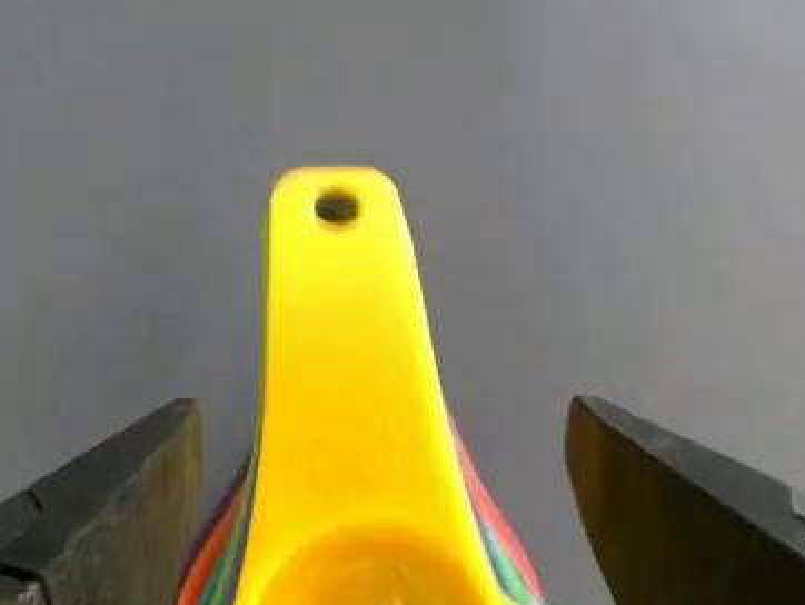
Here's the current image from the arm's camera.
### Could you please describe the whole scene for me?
A yellow scoop-like cup sits at the bottom centre, with its handle pointing up the picture and a small hole near the handle's end. Edges of other colourful pieces peek out from beneath it. A dark gripper finger is visible on each side, against a plain surface.

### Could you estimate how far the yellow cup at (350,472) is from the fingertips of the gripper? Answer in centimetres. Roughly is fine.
It measures 2 cm.

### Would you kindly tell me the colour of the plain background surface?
Grey

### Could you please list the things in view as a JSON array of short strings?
["stack of scoop-like cups with handles", "left gripper finger", "right gripper finger", "plain background surface"]

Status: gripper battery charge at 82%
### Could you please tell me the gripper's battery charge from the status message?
The gripper's battery charge is 82%.

